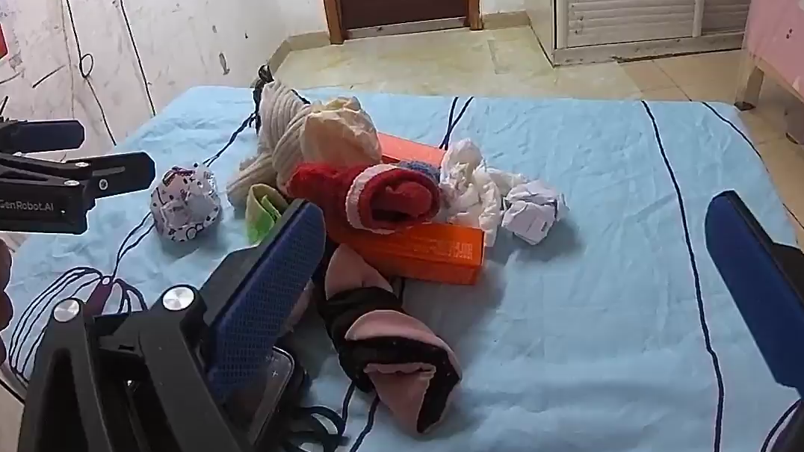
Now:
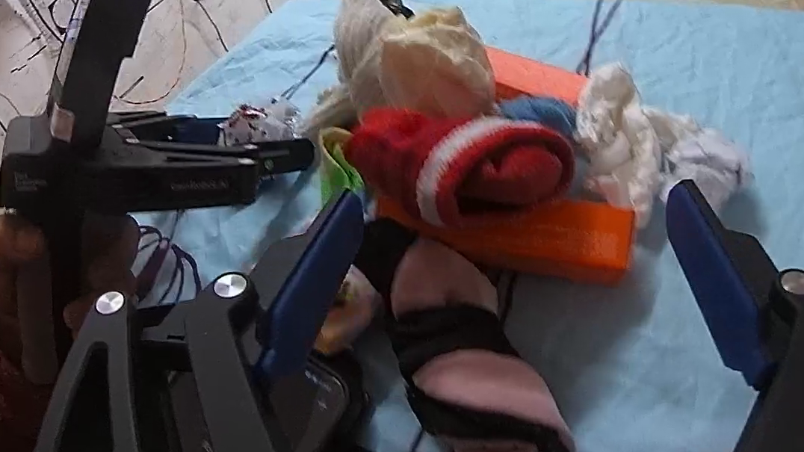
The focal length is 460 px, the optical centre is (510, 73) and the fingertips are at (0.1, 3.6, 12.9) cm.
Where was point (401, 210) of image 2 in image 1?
[333, 219]
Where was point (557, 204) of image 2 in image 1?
[429, 224]
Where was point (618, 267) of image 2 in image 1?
[474, 266]
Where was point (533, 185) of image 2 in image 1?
[416, 204]
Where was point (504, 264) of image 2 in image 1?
[394, 272]
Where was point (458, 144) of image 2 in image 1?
[370, 175]
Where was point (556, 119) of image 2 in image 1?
[427, 172]
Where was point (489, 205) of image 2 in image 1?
[390, 213]
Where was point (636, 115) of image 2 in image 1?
[482, 173]
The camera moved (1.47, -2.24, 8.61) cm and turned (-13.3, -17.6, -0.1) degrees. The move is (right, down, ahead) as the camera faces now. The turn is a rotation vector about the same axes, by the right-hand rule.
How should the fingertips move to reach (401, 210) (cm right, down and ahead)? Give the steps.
Same point in image 1: (333, 219)
Lens distortion: too large to triangulate
Depth ~ 14.8 cm
Right of the camera ~ -3.7 cm
Down from the camera ~ 4.6 cm
Offset = (right, down, depth) - fingertips = (-3.7, 4.6, 14.8) - (0.1, 3.6, 12.9) = (-3.8, 1.0, 1.9) cm
Would the fingertips close on that exact spot? no
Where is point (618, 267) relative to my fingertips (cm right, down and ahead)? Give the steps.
Same point in image 1: (474, 266)
Lens distortion: noticeable, but triangulation still works here
Without the rotation = (474, 266) rotated by (13.3, 17.6, 0.1) degrees = (615, 152)
Shift in y = 152 - 267 = -115 px
Pixels from centre = 152 - 73 = 79 px
Depth = (focal length * move down - pixels from centre * move ahead) / shift = (460 * (-2.24) - 79 * 8.61) / (-115) = (-1030.4 - 680.19) / (-115) = -1710.59 / (-115) = 14.9 cm
Right of the camera ~ 3.8 cm
Down from the camera ~ 6.9 cm
Offset = (right, down, depth) - fingertips = (3.8, 6.9, 14.9) - (0.1, 3.6, 12.9) = (3.7, 3.3, 2.0) cm
Would the fingertips close on that exact spot? no
